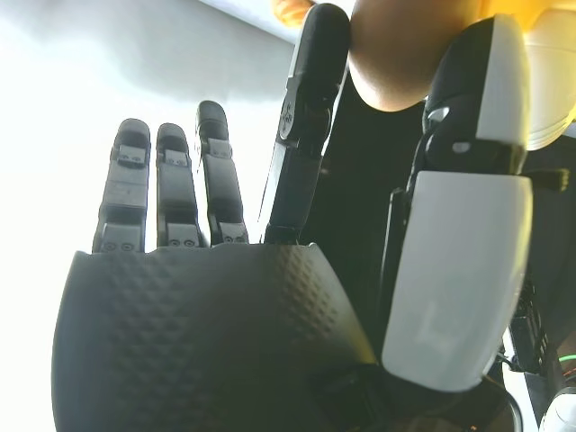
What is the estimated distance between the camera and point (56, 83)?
0.835 ft

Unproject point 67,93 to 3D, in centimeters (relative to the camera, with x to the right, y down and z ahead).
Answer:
(-21.4, -12.6, 26.3)

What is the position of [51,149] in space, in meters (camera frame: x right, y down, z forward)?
(-0.235, -0.073, 0.269)

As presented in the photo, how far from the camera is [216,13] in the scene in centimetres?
33.3

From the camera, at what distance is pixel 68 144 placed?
277mm

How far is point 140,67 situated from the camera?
0.30 metres

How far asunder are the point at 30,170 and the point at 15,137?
0.105 feet

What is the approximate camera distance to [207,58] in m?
0.34

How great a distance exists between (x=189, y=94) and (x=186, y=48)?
5.0 cm

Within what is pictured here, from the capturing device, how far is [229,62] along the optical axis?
0.37m

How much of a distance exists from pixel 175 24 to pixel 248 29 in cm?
10.1

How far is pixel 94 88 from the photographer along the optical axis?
277 mm

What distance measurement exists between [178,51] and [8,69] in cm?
15.9

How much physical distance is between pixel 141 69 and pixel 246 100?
0.14m

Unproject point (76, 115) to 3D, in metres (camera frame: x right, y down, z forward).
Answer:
(-0.213, -0.108, 0.273)

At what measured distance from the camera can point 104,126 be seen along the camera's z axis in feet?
0.96

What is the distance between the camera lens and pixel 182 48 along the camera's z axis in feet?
1.05

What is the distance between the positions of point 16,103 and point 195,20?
20.2 centimetres
